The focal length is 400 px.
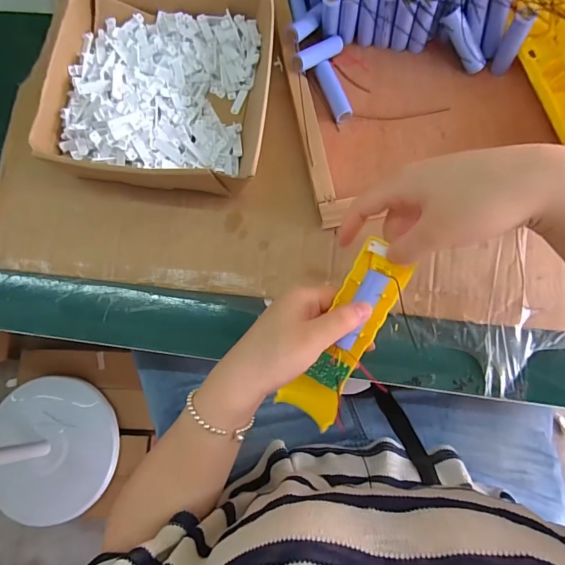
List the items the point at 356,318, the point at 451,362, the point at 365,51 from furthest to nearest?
the point at 365,51, the point at 451,362, the point at 356,318

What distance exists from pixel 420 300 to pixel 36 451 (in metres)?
0.976

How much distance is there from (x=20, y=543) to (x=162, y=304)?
3.426 feet

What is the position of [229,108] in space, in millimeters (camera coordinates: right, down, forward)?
(-59, -193, 447)

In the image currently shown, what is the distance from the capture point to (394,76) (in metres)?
0.444

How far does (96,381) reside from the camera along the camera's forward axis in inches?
41.23

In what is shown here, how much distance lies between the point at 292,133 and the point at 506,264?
0.256m

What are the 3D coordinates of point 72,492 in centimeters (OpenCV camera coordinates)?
(-53.7, 53.7, 95.9)

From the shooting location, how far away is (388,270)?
1.050ft

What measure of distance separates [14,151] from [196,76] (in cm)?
22.7

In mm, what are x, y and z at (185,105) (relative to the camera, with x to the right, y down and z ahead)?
(-107, -193, 435)

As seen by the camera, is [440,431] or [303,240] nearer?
[303,240]

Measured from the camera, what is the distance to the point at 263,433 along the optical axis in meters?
0.496

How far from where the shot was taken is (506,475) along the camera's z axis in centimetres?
47.7

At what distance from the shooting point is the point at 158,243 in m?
0.430

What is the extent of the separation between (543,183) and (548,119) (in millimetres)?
243

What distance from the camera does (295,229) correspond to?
41.6 centimetres

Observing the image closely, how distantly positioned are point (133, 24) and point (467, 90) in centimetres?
37.0

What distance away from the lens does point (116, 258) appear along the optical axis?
0.431m

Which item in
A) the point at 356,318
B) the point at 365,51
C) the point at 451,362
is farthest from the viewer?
the point at 365,51

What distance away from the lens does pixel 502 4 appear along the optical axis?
1.321ft

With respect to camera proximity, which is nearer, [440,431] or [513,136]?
[513,136]
